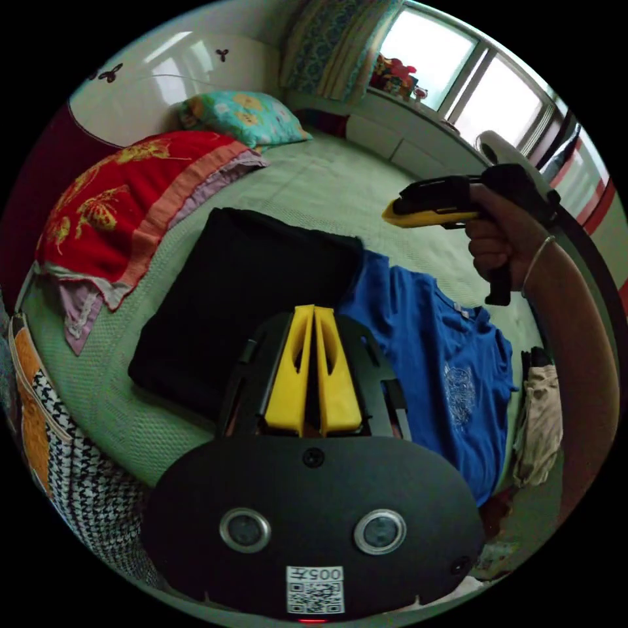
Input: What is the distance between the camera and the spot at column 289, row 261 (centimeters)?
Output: Approximately 26.2 centimeters.
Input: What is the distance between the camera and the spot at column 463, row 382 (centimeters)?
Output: Approximately 28.5 centimeters.
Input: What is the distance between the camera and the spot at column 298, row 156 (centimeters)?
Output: Approximately 53.3 centimeters.
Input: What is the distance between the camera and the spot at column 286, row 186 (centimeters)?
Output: Approximately 40.0 centimeters.
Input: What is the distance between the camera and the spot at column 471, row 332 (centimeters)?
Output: Approximately 35.0 centimeters.
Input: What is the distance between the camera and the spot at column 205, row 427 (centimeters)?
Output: Approximately 17.2 centimeters.
